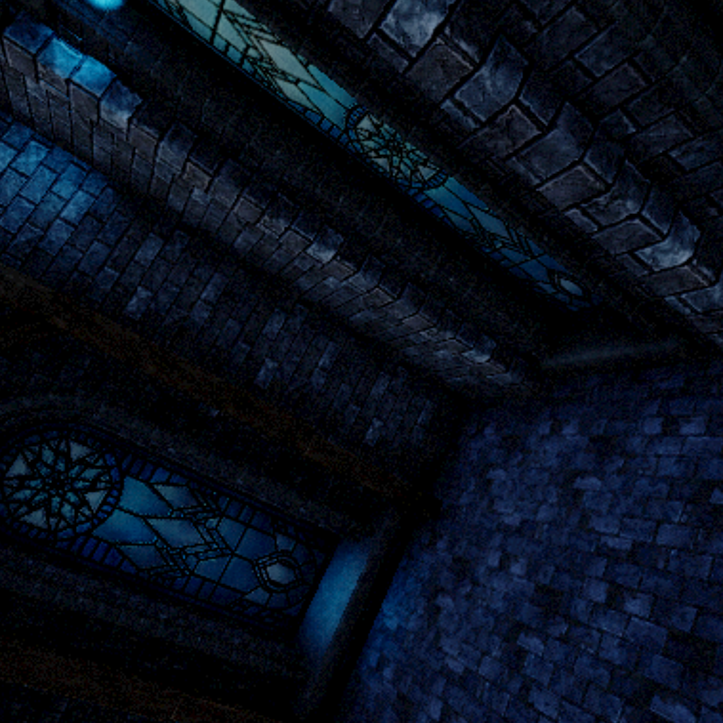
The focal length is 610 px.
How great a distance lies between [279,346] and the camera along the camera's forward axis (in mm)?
7376

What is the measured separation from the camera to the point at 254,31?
443cm

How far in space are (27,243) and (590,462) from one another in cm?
587

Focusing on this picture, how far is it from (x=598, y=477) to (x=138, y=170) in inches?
208

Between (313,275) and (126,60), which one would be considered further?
(313,275)

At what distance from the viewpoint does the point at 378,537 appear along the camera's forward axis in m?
7.17

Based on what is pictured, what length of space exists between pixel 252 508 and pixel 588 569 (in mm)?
4109

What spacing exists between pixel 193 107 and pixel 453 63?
112 inches

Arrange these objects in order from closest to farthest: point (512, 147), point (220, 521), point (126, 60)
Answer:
1. point (512, 147)
2. point (126, 60)
3. point (220, 521)

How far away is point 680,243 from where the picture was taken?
3.45 metres

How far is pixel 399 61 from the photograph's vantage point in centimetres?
327

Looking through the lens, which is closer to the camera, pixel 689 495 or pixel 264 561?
pixel 689 495

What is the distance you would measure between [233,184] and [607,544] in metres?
4.45

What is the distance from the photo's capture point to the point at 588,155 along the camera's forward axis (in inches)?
127

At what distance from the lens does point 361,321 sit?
7.33 metres

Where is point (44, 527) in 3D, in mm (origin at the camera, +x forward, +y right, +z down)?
(6709, -3171, 1719)

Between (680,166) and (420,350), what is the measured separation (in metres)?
4.27

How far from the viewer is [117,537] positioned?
692cm

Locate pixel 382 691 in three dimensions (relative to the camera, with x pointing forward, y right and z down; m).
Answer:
(6.52, 0.25, 3.61)

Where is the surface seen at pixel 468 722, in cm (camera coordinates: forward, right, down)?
(515, 95, 319)

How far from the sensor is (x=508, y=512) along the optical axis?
20.4 feet

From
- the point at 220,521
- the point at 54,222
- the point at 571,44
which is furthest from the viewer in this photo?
the point at 220,521
